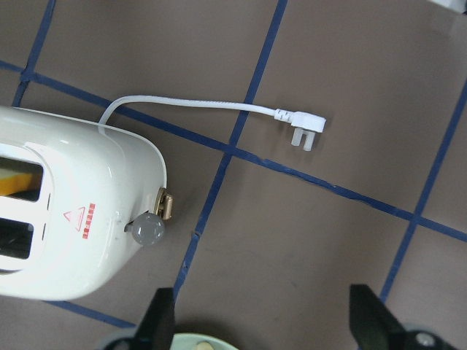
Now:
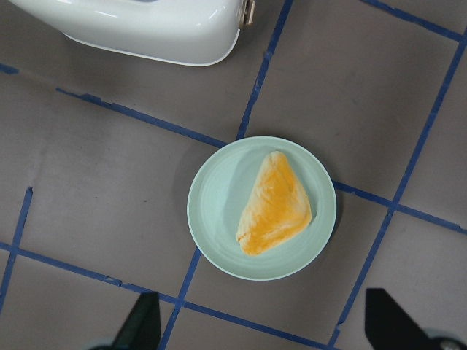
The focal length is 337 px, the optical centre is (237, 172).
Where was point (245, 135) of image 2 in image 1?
hidden
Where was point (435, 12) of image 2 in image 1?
[381, 190]
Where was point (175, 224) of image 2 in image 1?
out of view
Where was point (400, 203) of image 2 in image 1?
out of view
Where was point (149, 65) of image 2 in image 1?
hidden
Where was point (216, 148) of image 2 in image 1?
hidden
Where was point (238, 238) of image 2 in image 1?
out of view
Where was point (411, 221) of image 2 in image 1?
out of view
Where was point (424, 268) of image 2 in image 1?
out of view
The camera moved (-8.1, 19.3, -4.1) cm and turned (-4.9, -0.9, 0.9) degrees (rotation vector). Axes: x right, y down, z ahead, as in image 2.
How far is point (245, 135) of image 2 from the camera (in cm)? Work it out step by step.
Match in image 1: hidden, so can't triangulate
Estimated depth ≈ 45.5 cm
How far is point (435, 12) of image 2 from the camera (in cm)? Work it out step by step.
Match in image 1: (381, 190)
Lens distortion: small
Corrected for the turn = (381, 190) rotated by (4.9, 0.9, -0.9) degrees = (387, 159)
Parallax in y = 159 − 12 = 147 px
Pixels from centre = 159 − 172 = -13 px
Depth = (focal length × move down − pixels from centre × move ahead) ÷ parallax = (337 × 19.3 − (-13) × (-4.1)) ÷ 147 = (6504.1 − 53.3) ÷ 147 = 6450.8 ÷ 147 = 43.9 cm
